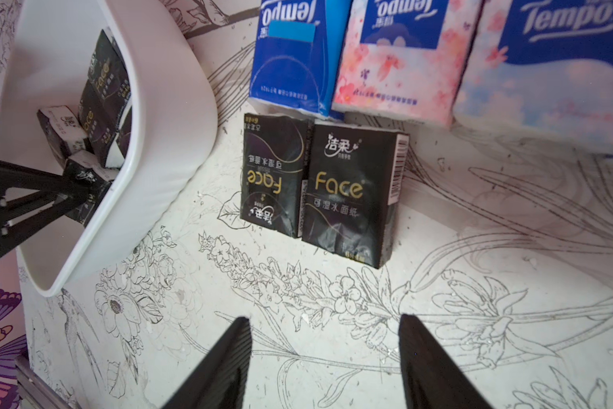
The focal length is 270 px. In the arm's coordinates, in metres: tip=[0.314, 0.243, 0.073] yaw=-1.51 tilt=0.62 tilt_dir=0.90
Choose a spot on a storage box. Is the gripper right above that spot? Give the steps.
Storage box: pixel (157, 131)
Where the gripper would land: (381, 269)
Error right in the picture: about -0.113 m
Error up in the picture: about 0.072 m
Picture right, in the arm's axes = (cos(yaw), sin(yaw)) = (cos(-1.51), sin(-1.51)) = (0.061, -0.998)
Picture up, in the arm's axes = (-sin(yaw), cos(yaw)) = (0.998, 0.061)
Move = error right * picture right + error up * picture up = -0.113 * (0.061, -0.998) + 0.072 * (0.998, 0.061) = (0.065, 0.117) m
Target = tip + move = (0.314, 0.243) + (0.065, 0.117) = (0.379, 0.360) m
Length of the move = sqrt(0.065^2 + 0.117^2) = 0.134 m
Lined up (within 0.02 m)? 0.134 >= 0.02, so no
